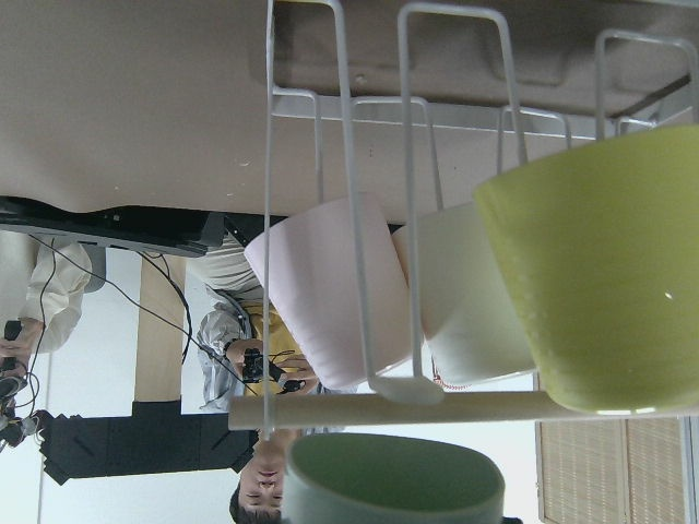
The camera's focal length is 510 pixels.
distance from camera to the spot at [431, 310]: 10 in
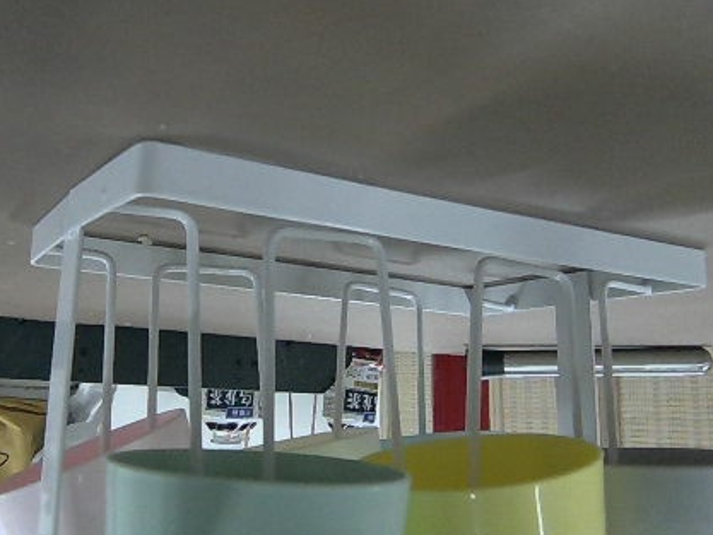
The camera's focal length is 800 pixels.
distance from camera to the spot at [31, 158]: 8 in
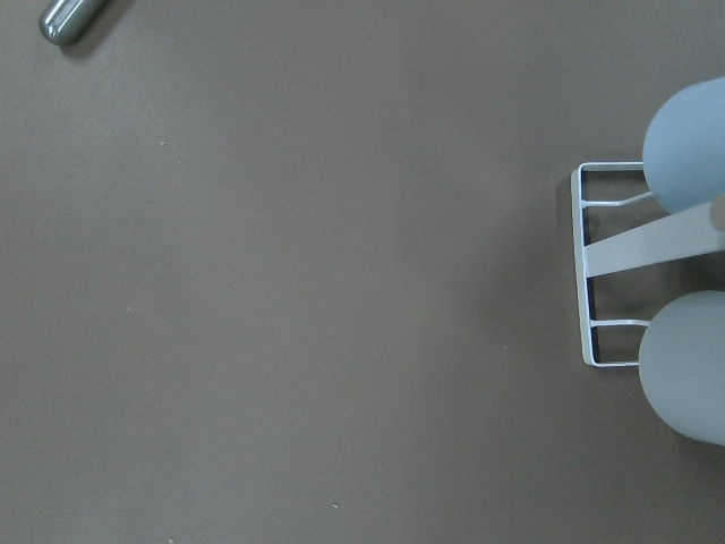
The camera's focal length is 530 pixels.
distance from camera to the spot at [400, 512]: 13 in
